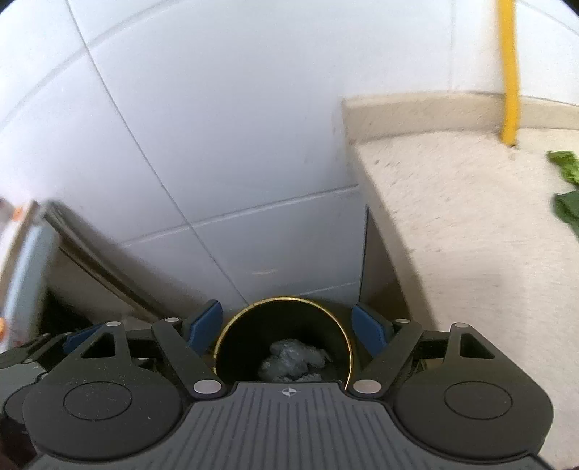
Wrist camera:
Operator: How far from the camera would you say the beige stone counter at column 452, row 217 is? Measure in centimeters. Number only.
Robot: 18.1
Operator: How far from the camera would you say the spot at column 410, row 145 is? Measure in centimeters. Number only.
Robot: 23.5
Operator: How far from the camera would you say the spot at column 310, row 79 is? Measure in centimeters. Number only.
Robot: 19.9
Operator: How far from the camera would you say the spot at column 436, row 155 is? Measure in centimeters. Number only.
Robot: 22.2
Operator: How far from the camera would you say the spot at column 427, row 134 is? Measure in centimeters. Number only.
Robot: 23.3
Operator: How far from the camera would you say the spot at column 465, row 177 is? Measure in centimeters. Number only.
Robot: 20.0
